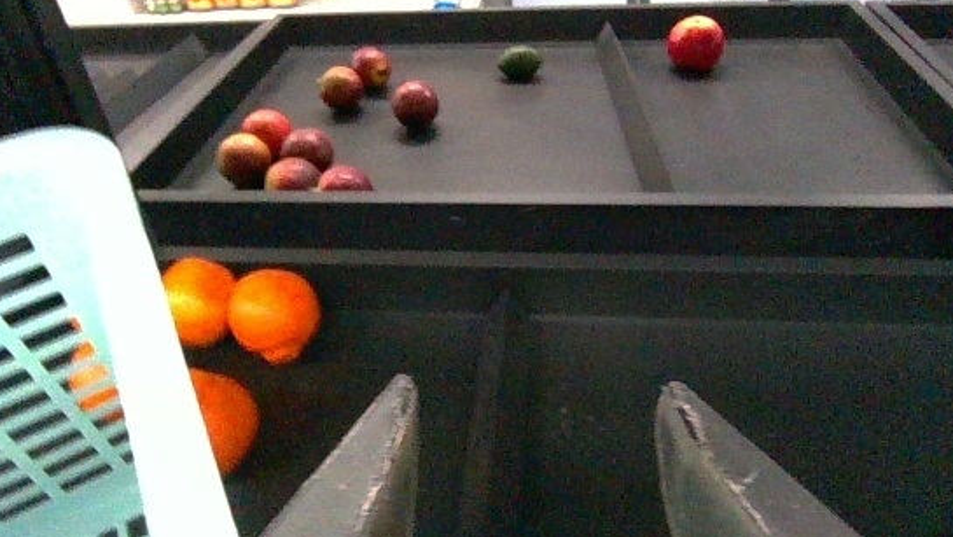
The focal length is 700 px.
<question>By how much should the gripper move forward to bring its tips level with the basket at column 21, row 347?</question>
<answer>About 0.162 m.</answer>
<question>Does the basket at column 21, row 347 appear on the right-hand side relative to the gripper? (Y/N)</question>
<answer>N.</answer>
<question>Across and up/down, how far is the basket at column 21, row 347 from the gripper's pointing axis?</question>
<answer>Left: 0.206 m, then down: 0.118 m.</answer>
